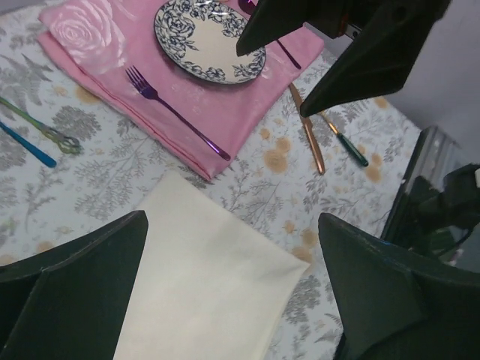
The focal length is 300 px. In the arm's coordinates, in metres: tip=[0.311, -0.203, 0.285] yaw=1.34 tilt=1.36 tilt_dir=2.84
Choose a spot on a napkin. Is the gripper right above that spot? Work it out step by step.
Napkin: pixel (214, 286)
Going straight down, the gripper lands at: (167, 286)
Error right in the picture ≈ 0.062 m
Error up in the picture ≈ 0.003 m
Picture right, in the arm's axes = (cos(yaw), sin(yaw)) = (cos(1.34), sin(1.34)) = (0.229, 0.973)
Picture up, in the arm's axes = (-sin(yaw), cos(yaw)) = (-0.973, 0.229)
Move = error right × picture right + error up × picture up = 0.062 × (0.229, 0.973) + 0.003 × (-0.973, 0.229) = (0.011, 0.061) m
Target = tip + move = (0.311, -0.203) + (0.011, 0.061) = (0.322, -0.142) m
Distance to move = √(0.011² + 0.061²) = 0.062 m
Lined up (within 0.02 m)? 0.062 ≥ 0.02, so no
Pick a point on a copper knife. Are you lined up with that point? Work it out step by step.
Copper knife: pixel (320, 166)
Going straight down, the gripper lands at: (167, 286)
Error right in the picture ≈ 0.255 m
Error up in the picture ≈ 0.221 m
Picture right, in the arm's axes = (cos(yaw), sin(yaw)) = (cos(1.34), sin(1.34)) = (0.229, 0.973)
Picture up, in the arm's axes = (-sin(yaw), cos(yaw)) = (-0.973, 0.229)
Move = error right × picture right + error up × picture up = 0.255 × (0.229, 0.973) + 0.221 × (-0.973, 0.229) = (-0.157, 0.299) m
Target = tip + move = (0.311, -0.203) + (-0.157, 0.299) = (0.154, 0.096) m
Distance to move = √((-0.157)² + 0.299²) = 0.338 m
Lined up (within 0.02 m)? 0.338 ≥ 0.02, so no
